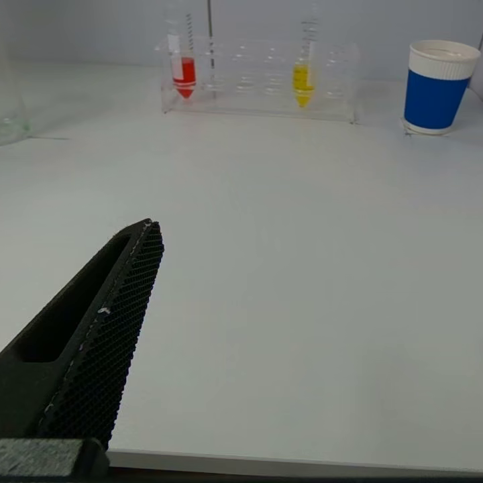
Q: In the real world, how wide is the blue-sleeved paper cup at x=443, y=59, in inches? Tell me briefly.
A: roughly 2.4 inches
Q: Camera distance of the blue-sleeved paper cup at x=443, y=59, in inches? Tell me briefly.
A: The camera is 17.9 inches from the blue-sleeved paper cup at x=443, y=59.
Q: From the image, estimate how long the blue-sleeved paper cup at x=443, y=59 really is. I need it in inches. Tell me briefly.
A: My estimate is 4.3 inches.
